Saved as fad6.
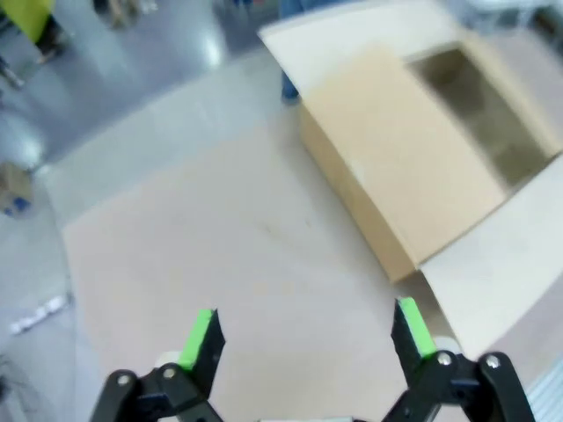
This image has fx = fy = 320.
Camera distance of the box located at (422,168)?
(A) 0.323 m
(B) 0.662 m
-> (A)
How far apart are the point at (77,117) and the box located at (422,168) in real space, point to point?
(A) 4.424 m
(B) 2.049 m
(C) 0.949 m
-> (B)
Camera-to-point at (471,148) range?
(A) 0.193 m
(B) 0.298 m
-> (B)
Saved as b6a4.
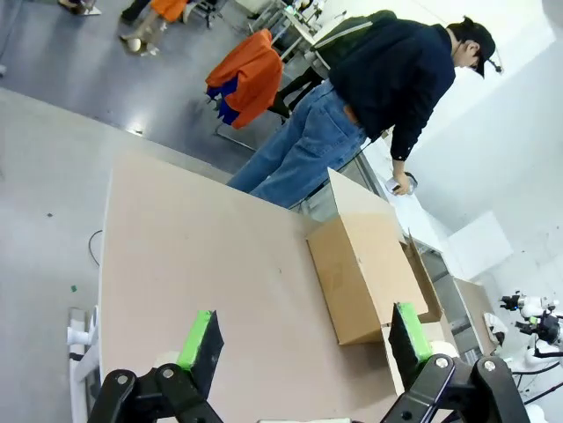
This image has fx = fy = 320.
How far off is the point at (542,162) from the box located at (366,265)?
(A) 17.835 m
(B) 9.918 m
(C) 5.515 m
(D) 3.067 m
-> (D)
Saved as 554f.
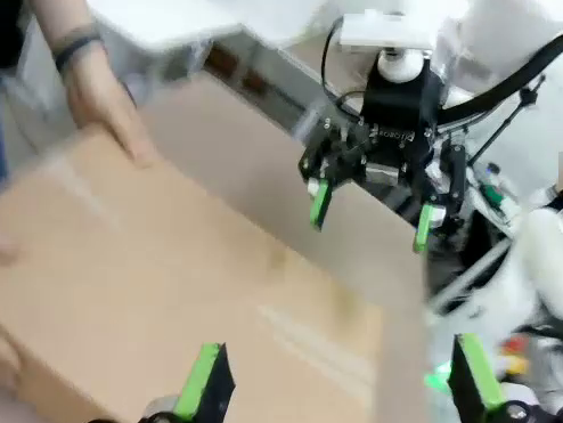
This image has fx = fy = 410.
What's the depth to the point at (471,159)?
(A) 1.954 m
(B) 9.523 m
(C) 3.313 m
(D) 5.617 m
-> (A)
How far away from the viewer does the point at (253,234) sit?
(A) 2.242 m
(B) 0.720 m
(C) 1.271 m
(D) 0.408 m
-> (D)
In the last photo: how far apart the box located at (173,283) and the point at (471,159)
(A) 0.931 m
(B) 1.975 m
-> (B)
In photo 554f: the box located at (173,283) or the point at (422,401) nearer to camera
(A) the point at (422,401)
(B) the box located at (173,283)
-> (B)
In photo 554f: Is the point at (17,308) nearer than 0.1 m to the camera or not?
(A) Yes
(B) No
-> (B)
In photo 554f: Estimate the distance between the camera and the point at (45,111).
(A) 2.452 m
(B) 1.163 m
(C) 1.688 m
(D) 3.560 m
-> (C)
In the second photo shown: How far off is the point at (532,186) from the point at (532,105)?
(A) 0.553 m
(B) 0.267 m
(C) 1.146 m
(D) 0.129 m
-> (C)
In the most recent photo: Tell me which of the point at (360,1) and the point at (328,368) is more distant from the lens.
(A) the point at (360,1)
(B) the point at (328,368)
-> (A)
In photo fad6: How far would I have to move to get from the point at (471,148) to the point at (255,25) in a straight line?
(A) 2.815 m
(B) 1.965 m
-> (B)
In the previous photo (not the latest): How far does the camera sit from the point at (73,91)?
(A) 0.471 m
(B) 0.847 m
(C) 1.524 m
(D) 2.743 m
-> (C)
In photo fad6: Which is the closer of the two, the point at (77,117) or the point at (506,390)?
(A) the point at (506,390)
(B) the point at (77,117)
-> (A)
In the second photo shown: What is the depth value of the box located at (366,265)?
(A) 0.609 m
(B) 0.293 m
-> (A)
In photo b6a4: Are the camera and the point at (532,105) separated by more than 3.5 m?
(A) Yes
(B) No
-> (B)
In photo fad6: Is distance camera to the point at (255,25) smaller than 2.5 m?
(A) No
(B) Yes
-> (B)
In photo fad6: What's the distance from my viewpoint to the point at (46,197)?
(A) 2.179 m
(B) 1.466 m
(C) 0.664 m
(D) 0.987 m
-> (B)
